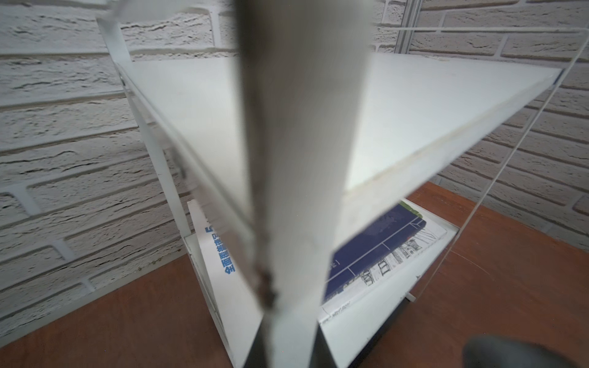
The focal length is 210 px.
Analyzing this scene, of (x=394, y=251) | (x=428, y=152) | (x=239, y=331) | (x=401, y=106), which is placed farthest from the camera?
(x=394, y=251)

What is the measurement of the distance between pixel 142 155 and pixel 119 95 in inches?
3.52

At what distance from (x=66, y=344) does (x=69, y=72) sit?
1.210 ft

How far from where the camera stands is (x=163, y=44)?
311mm

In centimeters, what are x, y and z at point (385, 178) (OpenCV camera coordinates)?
(2.4, -0.2, 5.2)

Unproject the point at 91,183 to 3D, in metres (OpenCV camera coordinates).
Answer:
(-0.308, -0.008, 0.320)

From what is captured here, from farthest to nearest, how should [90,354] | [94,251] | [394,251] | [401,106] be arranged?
[94,251] → [90,354] → [394,251] → [401,106]

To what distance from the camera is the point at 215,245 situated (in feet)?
0.818

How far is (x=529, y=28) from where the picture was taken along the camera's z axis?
45.1cm

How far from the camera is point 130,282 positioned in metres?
0.388

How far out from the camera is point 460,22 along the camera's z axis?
536 millimetres

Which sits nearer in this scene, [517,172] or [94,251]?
[94,251]

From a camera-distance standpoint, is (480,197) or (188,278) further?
(480,197)

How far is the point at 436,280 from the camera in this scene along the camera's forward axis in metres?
0.403

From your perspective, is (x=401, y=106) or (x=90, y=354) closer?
(x=401, y=106)

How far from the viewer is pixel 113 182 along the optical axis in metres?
0.338

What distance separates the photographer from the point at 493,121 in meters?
0.099

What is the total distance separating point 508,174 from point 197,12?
82.5 cm

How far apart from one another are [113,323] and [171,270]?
10.7 cm

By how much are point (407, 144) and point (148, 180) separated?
1.389ft

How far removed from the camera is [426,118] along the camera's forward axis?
0.077 metres

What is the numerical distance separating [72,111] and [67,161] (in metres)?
0.068

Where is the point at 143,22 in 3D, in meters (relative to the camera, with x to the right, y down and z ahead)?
(-0.202, -0.215, 0.285)
